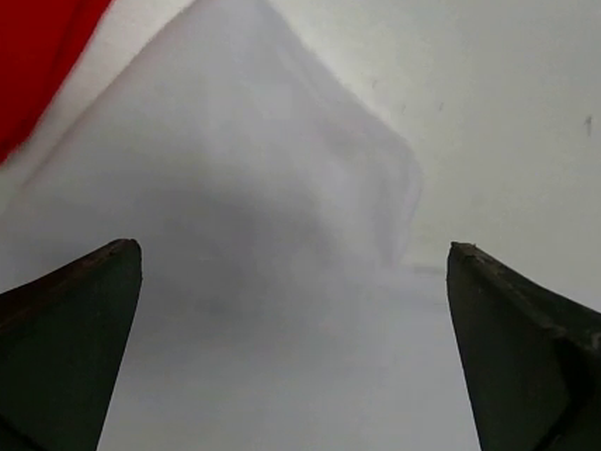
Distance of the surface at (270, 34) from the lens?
approximately 0.249 m

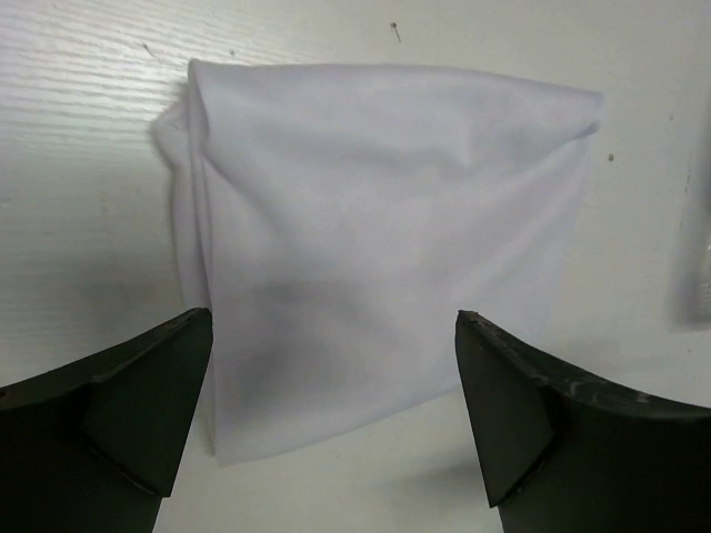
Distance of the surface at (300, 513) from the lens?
approximately 0.290 m

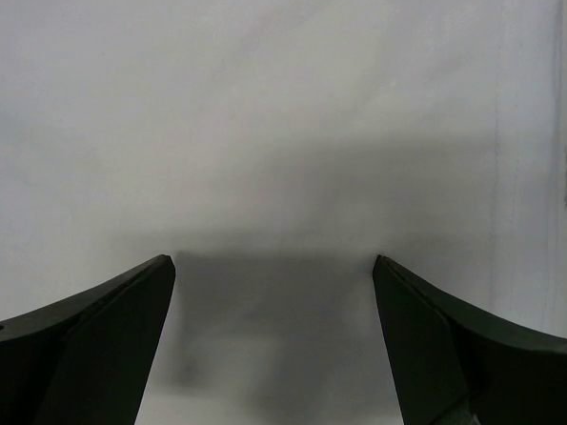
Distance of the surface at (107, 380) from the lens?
approximately 0.095 m

